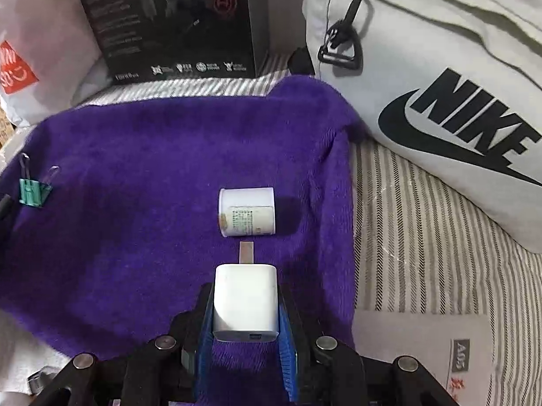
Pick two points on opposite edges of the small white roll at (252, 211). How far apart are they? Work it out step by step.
Physical span ≈ 3.2 cm
Opposite edges: (218, 213), (275, 211)
Span in pixels = √((275 − 218)² + (213 − 211)²) = 57 px
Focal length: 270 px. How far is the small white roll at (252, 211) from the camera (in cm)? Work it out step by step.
Distance from the camera = focal length × physical span ÷ span in pixels = 270 × 3.2 ÷ 57 = 15.2 cm
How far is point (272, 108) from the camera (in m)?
0.195
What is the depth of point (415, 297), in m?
0.140
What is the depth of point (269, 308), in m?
0.102
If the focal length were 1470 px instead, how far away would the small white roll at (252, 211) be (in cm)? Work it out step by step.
Distance from the camera = focal length × physical span ÷ span in pixels = 1470 × 3.2 ÷ 57 = 82.5 cm
